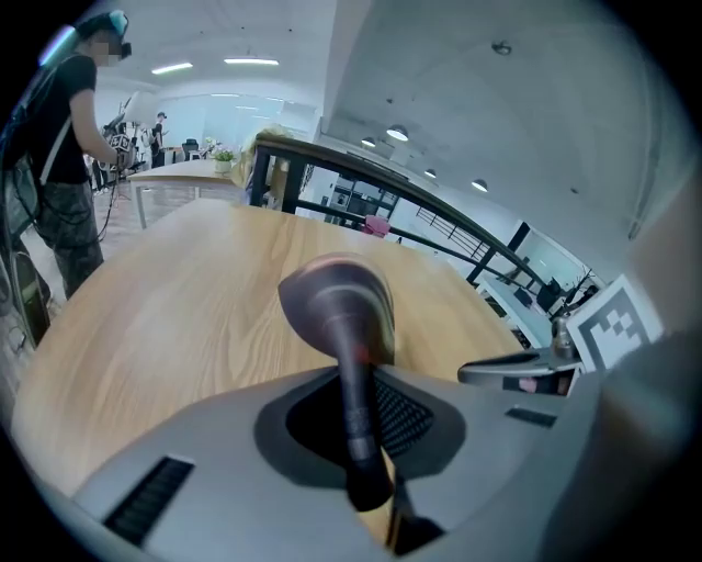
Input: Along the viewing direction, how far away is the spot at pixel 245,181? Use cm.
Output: 57.6 centimeters
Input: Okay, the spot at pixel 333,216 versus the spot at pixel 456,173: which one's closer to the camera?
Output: The spot at pixel 333,216
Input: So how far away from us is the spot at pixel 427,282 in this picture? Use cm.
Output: 50.4 centimeters
